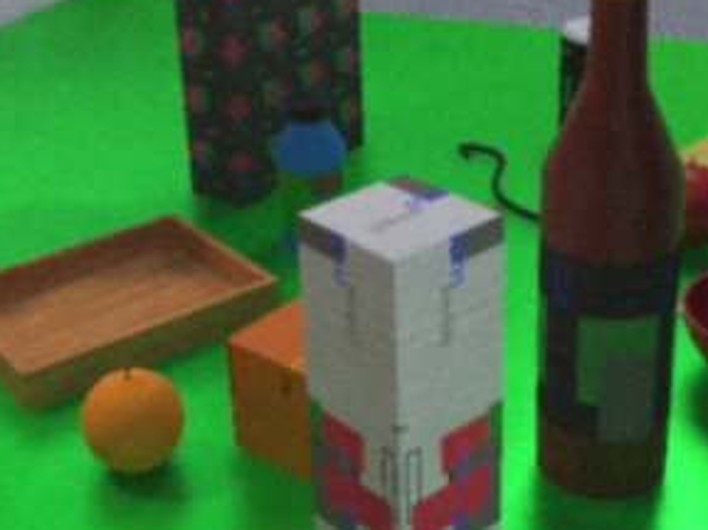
Seen from the camera, the tray at (104, 304) lies at a depth of nine hundred sixty-seven millimetres.
Measured from the camera, the closer of the spot at pixel (682, 104) and the bottle at (307, 163) is the bottle at (307, 163).
Depth comparison of the spot at pixel (104, 368) and the spot at pixel (85, 215): the farther is the spot at pixel (85, 215).
Measured from the camera, the spot at pixel (430, 378) is six hundred thirty-one millimetres away.
The depth of the spot at pixel (484, 183) is one thousand one hundred forty millimetres.
The camera is separated from the spot at pixel (196, 48) by one thousand sixty-eight millimetres.
The camera is separated from the spot at pixel (650, 366) by seven hundred fifteen millimetres.
